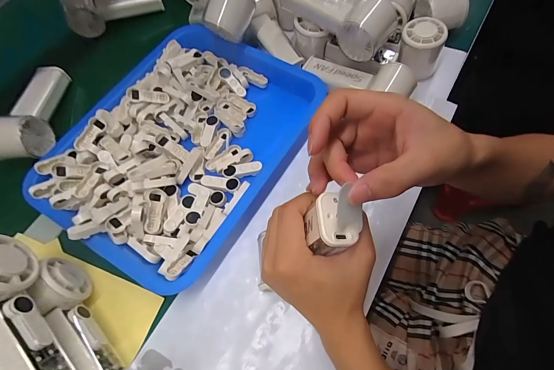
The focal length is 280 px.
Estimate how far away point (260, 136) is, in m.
0.35
